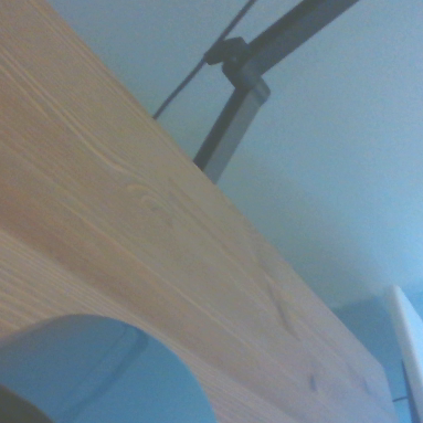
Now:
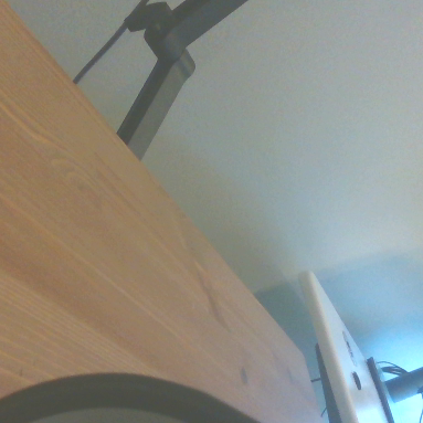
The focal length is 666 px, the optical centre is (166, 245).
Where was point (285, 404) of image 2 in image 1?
[357, 413]
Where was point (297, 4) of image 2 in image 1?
[375, 26]
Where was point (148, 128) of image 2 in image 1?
[223, 150]
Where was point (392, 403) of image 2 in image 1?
out of view
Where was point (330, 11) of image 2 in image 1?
[409, 31]
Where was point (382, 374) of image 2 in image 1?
out of view
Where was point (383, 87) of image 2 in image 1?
out of view
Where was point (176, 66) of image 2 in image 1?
[251, 94]
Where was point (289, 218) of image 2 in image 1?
[373, 231]
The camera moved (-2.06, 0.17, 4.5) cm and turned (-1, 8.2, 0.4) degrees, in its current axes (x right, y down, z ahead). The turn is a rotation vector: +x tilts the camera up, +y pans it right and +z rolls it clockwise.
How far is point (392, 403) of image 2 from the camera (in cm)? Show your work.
Same point in image 1: out of view, so can't triangulate
Depth by eye ≈ 140.5 cm
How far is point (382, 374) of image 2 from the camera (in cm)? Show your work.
Same point in image 1: out of view, so can't triangulate
Depth by eye ≈ 142.1 cm
